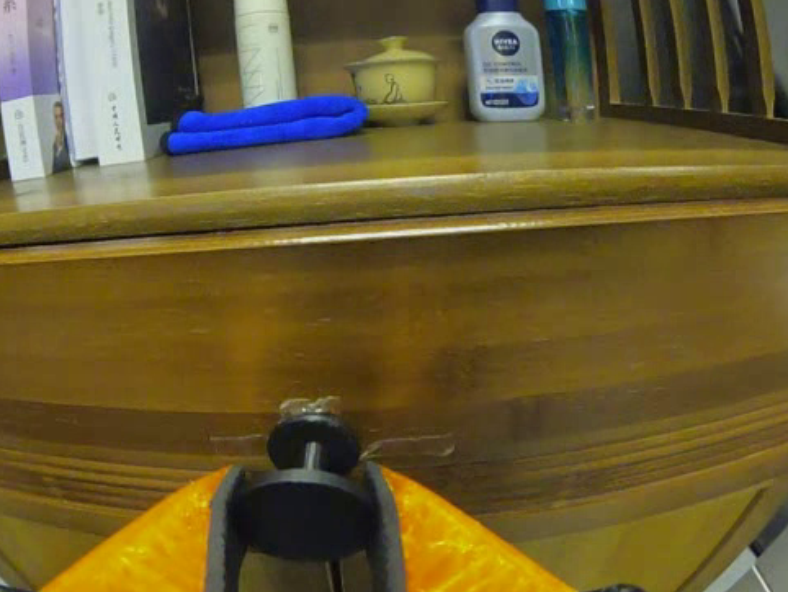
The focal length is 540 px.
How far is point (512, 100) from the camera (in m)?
0.390
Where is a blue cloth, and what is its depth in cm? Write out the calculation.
Position in the image: (299, 118)
Endpoints: (166, 136), (367, 110)
Apparent span = sqrt((367 - 166)^2 + (136 - 110)^2) = 203 px
Real span ≈ 13.6 cm
Distance from the camera = focal length * real span / apparent span = 540 * 13.6 / 203 = 36.2 cm
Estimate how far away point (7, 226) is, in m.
0.177
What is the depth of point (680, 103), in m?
0.316
